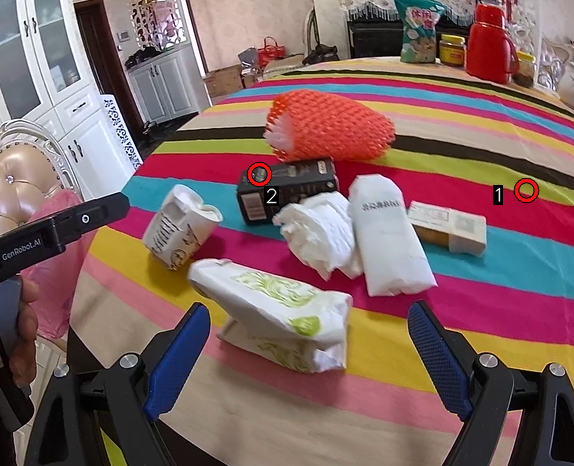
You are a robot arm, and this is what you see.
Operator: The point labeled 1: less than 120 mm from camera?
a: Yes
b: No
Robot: b
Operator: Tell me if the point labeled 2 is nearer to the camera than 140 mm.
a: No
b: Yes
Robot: a
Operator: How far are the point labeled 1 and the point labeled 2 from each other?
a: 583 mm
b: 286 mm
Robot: b
